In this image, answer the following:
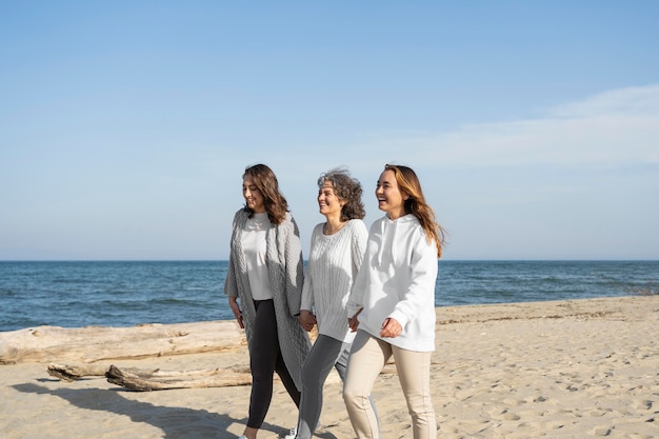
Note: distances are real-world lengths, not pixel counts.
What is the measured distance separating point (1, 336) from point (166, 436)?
5372mm

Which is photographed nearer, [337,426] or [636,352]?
[337,426]

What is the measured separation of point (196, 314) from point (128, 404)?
16.2m

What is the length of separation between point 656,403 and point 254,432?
3.43 m

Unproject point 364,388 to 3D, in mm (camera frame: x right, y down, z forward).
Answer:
(183, 877, 3248)

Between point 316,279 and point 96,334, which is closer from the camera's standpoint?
point 316,279

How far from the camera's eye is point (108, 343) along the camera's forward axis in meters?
8.99

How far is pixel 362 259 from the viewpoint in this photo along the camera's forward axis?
12.0ft

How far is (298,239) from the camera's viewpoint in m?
4.36

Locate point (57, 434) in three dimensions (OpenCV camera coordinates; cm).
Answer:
(-222, 175, 511)

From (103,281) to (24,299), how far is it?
15778 mm

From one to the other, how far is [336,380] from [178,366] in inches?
128

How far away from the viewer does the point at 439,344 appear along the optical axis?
10.9 metres

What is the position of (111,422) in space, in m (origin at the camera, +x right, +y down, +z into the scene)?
(-1.89, 1.76, 5.42)

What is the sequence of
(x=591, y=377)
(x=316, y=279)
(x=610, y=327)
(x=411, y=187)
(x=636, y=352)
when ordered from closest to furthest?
(x=411, y=187), (x=316, y=279), (x=591, y=377), (x=636, y=352), (x=610, y=327)

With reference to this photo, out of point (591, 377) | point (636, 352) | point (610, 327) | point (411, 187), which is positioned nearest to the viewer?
point (411, 187)

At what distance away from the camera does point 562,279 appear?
152 feet

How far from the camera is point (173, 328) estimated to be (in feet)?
32.2

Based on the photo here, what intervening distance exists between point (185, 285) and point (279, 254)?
122 ft

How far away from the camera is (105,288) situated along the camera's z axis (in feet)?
120

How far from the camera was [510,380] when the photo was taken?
6.68 metres

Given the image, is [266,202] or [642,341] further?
[642,341]

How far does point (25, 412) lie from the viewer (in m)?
5.91
